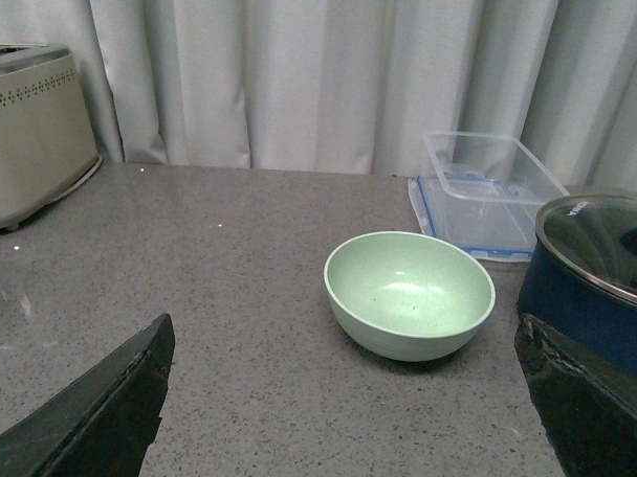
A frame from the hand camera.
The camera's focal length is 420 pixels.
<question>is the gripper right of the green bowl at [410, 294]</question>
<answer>No</answer>
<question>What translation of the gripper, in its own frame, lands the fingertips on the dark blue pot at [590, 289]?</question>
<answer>Right by 7.6 in, then down by 4.4 in, then forward by 6.1 in</answer>
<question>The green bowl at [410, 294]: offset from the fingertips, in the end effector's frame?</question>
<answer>Right by 3.7 in, then down by 7.1 in, then forward by 9.3 in</answer>
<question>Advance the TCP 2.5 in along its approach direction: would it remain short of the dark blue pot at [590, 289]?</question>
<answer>Yes</answer>
